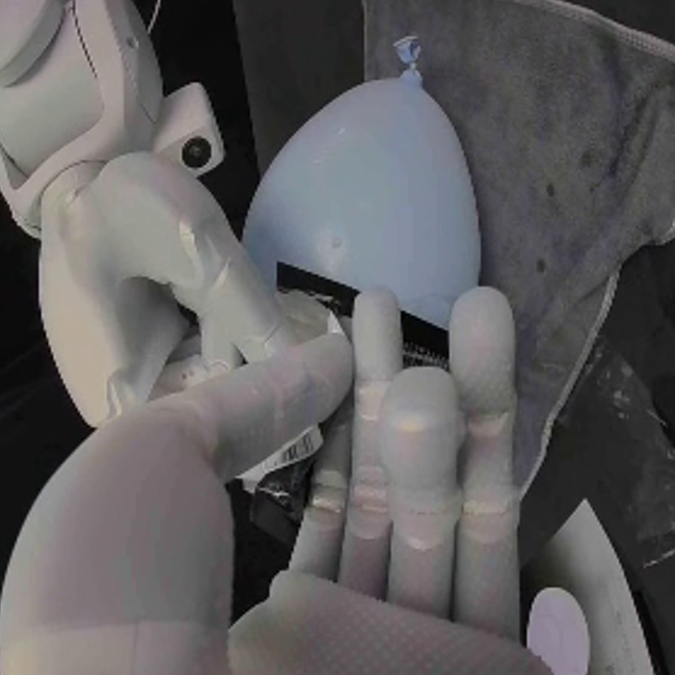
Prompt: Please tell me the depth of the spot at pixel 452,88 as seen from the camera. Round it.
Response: Maybe 24 cm.

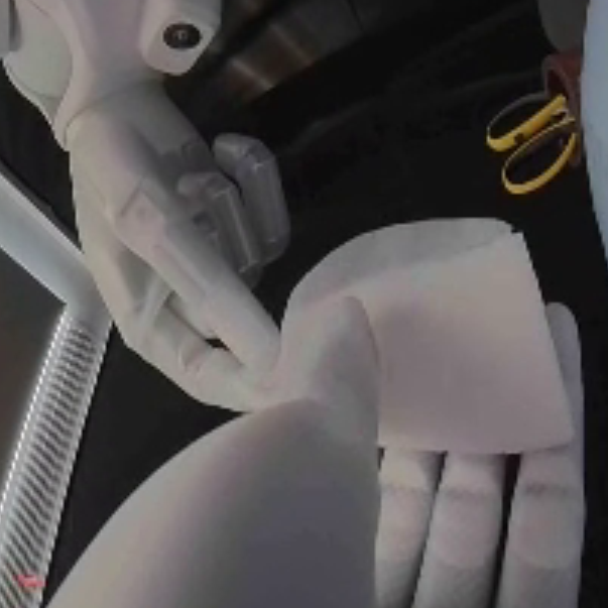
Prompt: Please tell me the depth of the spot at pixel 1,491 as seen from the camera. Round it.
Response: Maybe 99 cm.

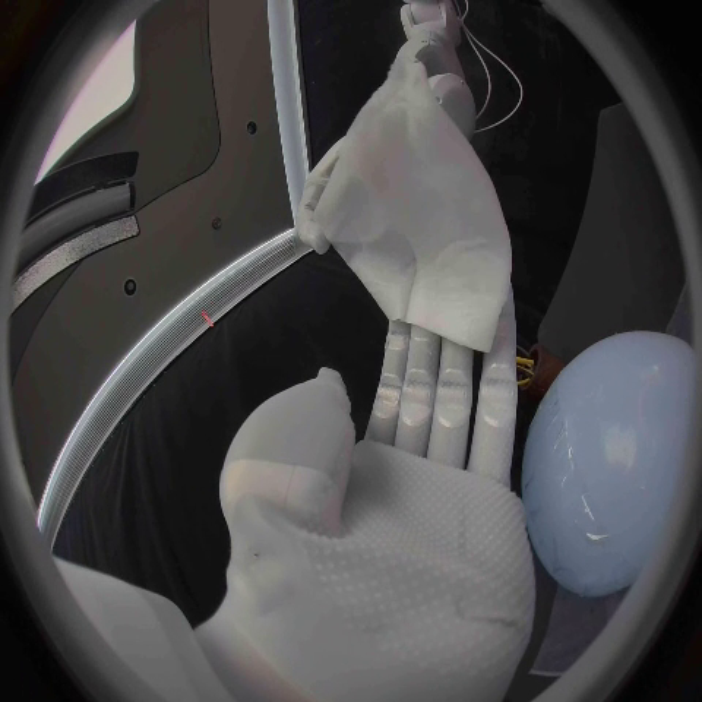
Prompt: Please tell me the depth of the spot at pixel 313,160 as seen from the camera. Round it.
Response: Maybe 116 cm.

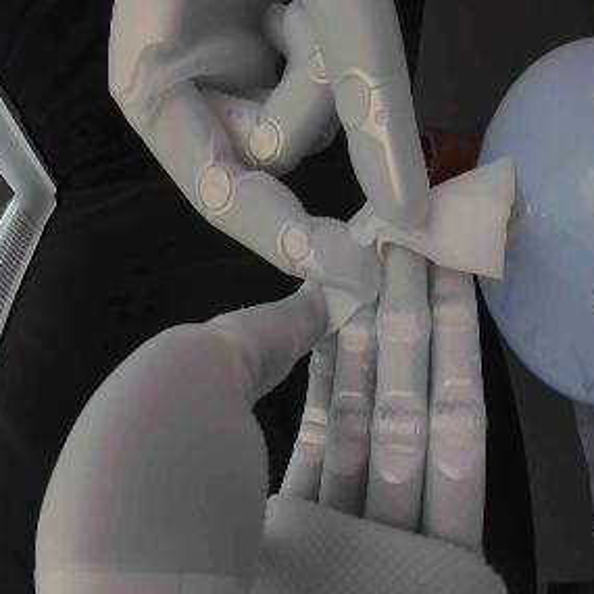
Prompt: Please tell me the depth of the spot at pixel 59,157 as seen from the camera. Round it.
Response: Maybe 101 cm.

